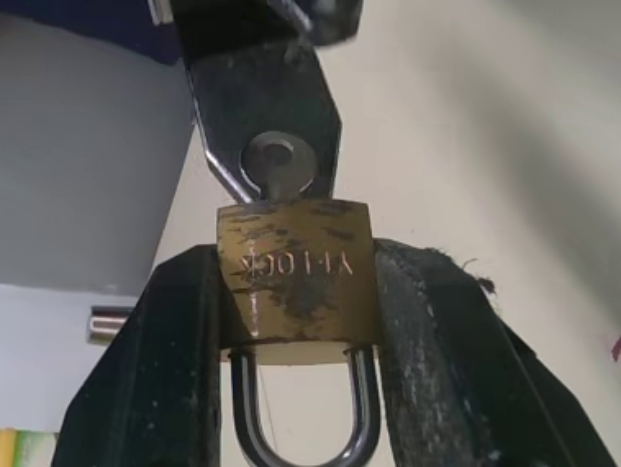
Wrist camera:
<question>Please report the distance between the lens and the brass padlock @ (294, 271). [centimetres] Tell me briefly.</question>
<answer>Relative to the camera, the brass padlock @ (294, 271) sits at a depth of 9.2 centimetres.</answer>
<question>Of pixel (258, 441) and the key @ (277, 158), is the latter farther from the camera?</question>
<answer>Yes.</answer>
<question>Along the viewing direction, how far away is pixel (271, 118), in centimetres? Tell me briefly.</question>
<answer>The z-distance from the camera to pixel (271, 118) is 12.1 centimetres.</answer>
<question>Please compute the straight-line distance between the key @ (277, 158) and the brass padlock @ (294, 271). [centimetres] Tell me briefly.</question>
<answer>The straight-line distance between the key @ (277, 158) and the brass padlock @ (294, 271) is 3.3 centimetres.</answer>
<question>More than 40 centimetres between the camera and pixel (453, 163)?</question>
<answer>No.</answer>
